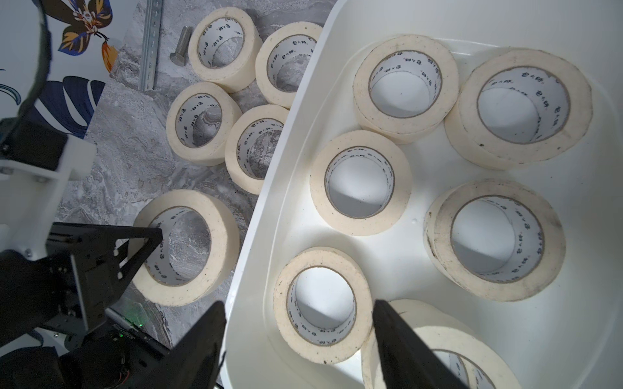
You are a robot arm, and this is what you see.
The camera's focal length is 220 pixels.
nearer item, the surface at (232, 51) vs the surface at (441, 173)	the surface at (441, 173)
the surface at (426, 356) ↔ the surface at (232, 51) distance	43.1 cm
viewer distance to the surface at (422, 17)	27.7 cm
